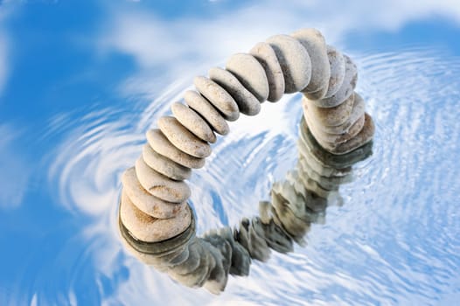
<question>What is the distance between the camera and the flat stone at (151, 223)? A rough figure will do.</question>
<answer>42 in</answer>
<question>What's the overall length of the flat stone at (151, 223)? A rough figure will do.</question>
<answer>3 in</answer>
